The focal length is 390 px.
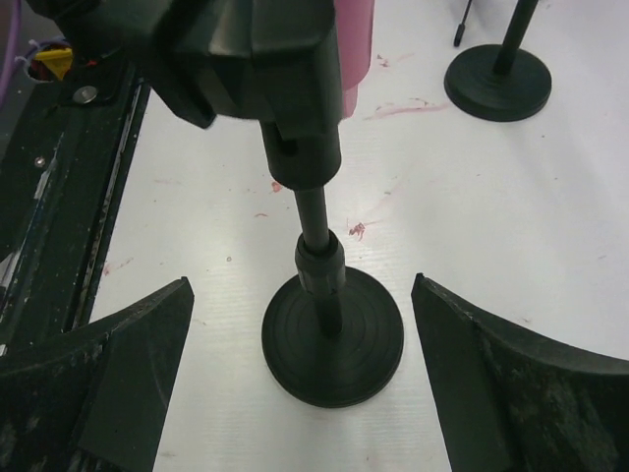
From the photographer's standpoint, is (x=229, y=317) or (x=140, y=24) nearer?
(x=140, y=24)

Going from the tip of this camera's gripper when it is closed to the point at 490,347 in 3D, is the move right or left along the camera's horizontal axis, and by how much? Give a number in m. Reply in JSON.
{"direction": "right", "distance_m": 0.044}

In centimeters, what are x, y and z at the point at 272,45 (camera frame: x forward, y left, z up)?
(6.2, 0.7, 3.1)

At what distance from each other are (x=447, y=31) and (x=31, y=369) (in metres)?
0.54

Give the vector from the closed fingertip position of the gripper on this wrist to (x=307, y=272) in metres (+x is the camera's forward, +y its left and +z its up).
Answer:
(0.030, -0.001, 0.004)

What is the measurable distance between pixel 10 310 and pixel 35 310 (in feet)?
0.08

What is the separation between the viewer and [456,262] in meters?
0.33

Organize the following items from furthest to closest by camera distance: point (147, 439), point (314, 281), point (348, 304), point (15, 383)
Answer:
point (348, 304)
point (314, 281)
point (147, 439)
point (15, 383)

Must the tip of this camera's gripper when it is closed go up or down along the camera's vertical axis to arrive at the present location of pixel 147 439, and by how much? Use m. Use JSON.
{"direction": "down", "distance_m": 0.038}

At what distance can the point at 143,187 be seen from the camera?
1.284ft

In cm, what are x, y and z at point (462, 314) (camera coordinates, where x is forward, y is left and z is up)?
(10.4, -3.9, -2.1)

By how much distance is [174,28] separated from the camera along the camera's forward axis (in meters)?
0.07

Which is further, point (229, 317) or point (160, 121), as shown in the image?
point (160, 121)

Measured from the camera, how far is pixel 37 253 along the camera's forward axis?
362 millimetres

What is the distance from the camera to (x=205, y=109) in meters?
0.08

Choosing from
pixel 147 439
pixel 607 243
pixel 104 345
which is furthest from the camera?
pixel 607 243

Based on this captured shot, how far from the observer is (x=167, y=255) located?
1.152ft

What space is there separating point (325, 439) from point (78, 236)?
29.4cm

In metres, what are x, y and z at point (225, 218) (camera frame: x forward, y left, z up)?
(0.365, 0.087, 0.018)

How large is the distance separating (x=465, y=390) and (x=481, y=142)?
34.5 cm

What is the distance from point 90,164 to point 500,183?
0.42m

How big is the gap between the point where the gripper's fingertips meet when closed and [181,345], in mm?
48

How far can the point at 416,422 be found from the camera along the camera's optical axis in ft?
0.89

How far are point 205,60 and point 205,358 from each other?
0.909 feet

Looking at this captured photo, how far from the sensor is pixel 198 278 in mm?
337

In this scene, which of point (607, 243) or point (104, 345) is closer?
point (104, 345)

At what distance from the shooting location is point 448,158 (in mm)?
381
